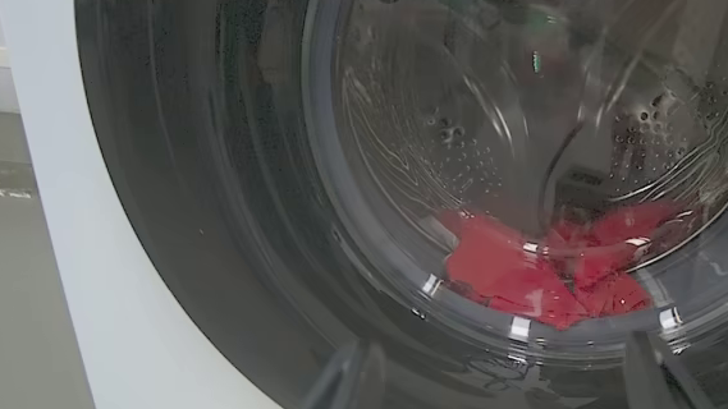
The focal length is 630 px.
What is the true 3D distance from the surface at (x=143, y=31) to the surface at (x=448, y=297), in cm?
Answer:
Around 20.5 cm
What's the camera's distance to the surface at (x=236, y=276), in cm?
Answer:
Around 35.0 cm
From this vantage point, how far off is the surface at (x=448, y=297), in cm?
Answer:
Around 37.6 cm
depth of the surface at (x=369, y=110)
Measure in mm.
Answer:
Around 346 mm
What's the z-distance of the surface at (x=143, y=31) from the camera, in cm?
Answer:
Around 29.4 cm
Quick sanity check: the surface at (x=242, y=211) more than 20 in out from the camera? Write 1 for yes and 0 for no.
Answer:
0
